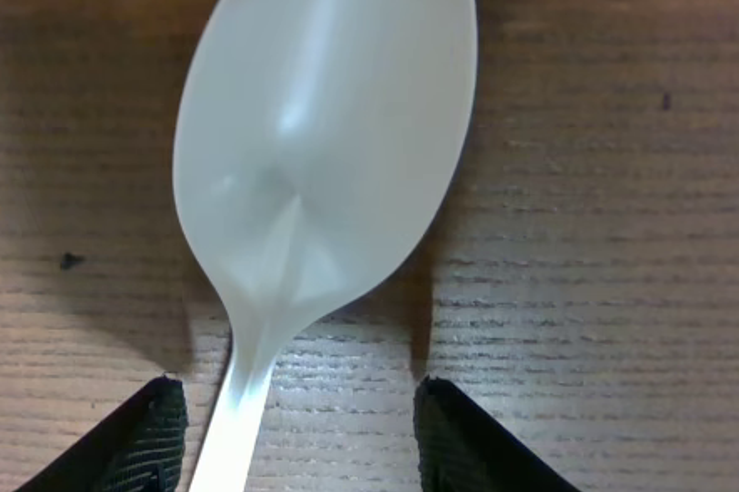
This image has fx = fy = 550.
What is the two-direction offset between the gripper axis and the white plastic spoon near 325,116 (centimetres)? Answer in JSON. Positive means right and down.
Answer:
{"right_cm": 0.6, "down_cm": -5.0}
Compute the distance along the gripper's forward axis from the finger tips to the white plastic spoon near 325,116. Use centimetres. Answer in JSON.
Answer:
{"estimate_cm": 0.9}
